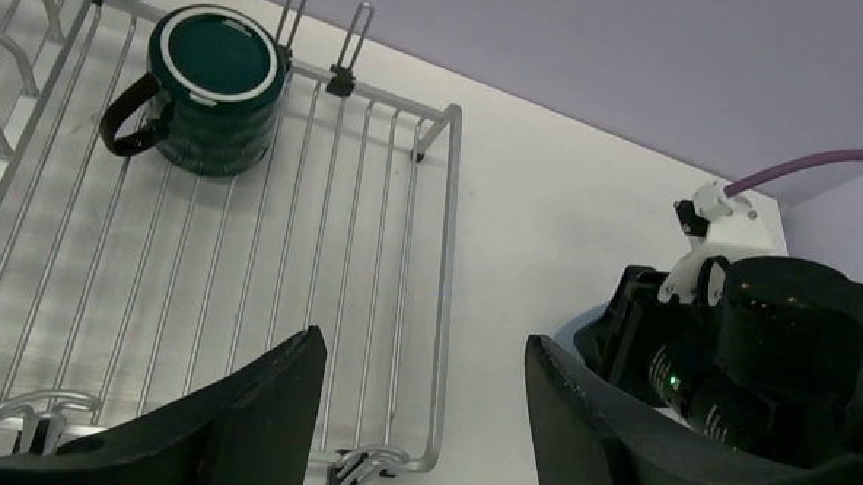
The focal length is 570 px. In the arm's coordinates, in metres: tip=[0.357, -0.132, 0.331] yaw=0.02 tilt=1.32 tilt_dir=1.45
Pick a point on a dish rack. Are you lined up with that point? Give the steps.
Dish rack: at (142, 278)
Spot straight below the gripper: (229, 450)
Gap right in the picture ≈ -0.079 m
Gap up in the picture ≈ 0.117 m
Picture right, in the arm's axes = (cos(yaw), sin(yaw)) = (cos(0.02), sin(0.02)) = (1.000, 0.020)
Picture up, in the arm's axes = (-sin(yaw), cos(yaw)) = (-0.020, 1.000)
Move = gap right × picture right + gap up × picture up = -0.079 × (1.000, 0.020) + 0.117 × (-0.020, 1.000) = (-0.081, 0.115) m
New position = tip + move = (0.357, -0.132) + (-0.081, 0.115) = (0.276, -0.017) m
Length of the move = √((-0.081)² + 0.115²) = 0.141 m
Lined up (within 0.02 m)? 0.141 ≥ 0.02, so no
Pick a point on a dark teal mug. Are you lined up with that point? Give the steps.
Dark teal mug: at (209, 91)
Spot straight below the gripper: (229, 450)
Gap right in the picture ≈ -0.062 m
Gap up in the picture ≈ 0.195 m
Picture right, in the arm's axes = (cos(yaw), sin(yaw)) = (cos(0.02), sin(0.02)) = (1.000, 0.020)
Picture up, in the arm's axes = (-sin(yaw), cos(yaw)) = (-0.020, 1.000)
Move = gap right × picture right + gap up × picture up = -0.062 × (1.000, 0.020) + 0.195 × (-0.020, 1.000) = (-0.066, 0.194) m
New position = tip + move = (0.357, -0.132) + (-0.066, 0.194) = (0.291, 0.062) m
Length of the move = √((-0.066)² + 0.194²) = 0.205 m
Lined up (within 0.02 m)? 0.205 ≥ 0.02, so no
